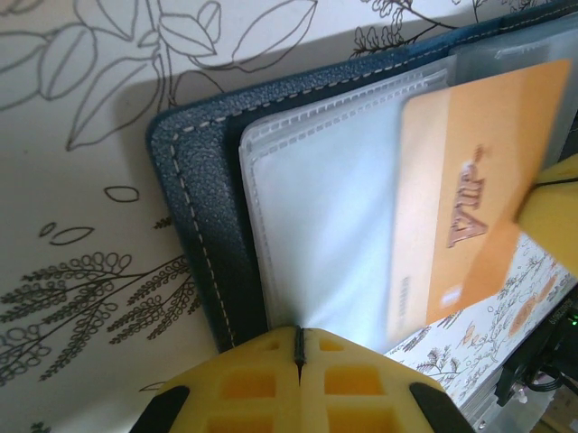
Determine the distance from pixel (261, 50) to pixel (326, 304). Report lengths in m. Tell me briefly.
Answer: Roughly 0.061 m in a straight line.
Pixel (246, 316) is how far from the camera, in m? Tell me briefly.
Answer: Somewhere near 0.082 m.
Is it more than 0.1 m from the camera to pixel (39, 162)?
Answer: no
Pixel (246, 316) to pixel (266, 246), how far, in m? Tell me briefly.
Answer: I get 0.021 m.
